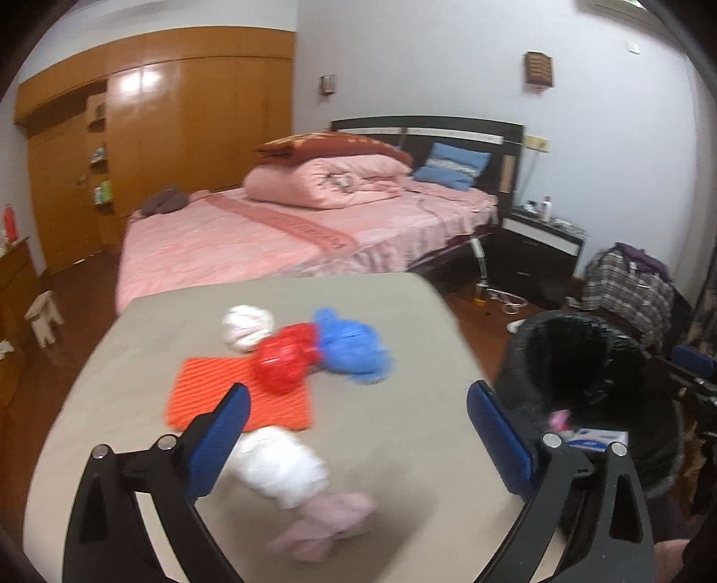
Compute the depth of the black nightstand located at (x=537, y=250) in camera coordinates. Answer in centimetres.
122.4

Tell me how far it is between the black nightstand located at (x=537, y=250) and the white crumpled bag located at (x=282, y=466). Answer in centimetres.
151.8

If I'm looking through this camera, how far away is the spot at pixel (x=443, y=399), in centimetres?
26.2

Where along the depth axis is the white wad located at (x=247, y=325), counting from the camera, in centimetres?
29.6

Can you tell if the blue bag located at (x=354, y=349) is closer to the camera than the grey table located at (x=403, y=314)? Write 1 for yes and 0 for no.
1

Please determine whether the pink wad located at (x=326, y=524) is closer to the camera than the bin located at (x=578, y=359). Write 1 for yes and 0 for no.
1

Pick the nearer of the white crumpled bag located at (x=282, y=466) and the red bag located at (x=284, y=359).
white crumpled bag

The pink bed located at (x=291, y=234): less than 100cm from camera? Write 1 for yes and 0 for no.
1

